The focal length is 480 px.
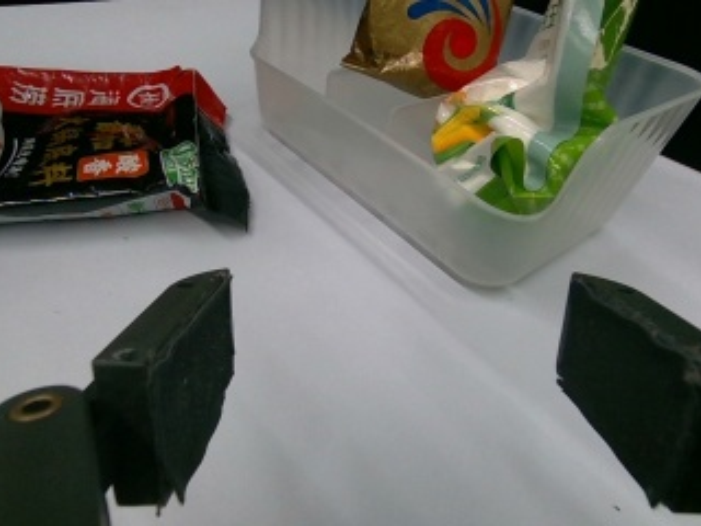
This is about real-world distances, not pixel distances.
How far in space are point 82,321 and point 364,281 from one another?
0.124 m

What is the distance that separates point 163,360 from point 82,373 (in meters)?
0.139

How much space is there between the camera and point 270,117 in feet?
1.031

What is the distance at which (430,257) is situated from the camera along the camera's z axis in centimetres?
25.1

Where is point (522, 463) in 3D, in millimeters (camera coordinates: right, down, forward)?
(62, 72, 170)

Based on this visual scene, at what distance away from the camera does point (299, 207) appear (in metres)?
0.271

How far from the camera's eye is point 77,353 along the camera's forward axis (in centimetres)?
18.4

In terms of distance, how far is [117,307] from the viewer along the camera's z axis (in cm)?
20.3

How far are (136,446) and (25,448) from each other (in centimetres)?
1.4

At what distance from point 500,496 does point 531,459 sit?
2.0 centimetres

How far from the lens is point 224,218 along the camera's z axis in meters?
0.256

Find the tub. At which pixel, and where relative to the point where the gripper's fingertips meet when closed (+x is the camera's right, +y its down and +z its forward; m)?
(412, 187), offset (0.021, -0.043, 0.118)

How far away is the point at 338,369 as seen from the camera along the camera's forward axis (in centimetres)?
19.2

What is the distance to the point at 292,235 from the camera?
0.825 ft

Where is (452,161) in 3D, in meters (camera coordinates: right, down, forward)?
(0.047, -0.047, 0.218)

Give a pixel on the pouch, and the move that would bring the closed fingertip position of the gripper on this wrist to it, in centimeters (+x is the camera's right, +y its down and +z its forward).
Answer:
(544, 121), offset (7.0, -6.4, 8.0)

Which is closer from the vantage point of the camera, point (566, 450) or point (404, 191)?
point (566, 450)

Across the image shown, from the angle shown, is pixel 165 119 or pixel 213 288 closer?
pixel 213 288

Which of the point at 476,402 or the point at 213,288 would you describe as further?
the point at 476,402
